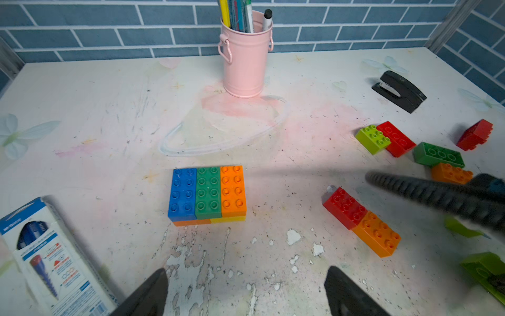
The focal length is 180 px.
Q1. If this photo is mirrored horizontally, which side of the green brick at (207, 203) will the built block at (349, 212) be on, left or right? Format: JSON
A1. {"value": "left"}

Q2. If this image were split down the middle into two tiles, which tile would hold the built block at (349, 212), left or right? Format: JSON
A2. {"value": "right"}

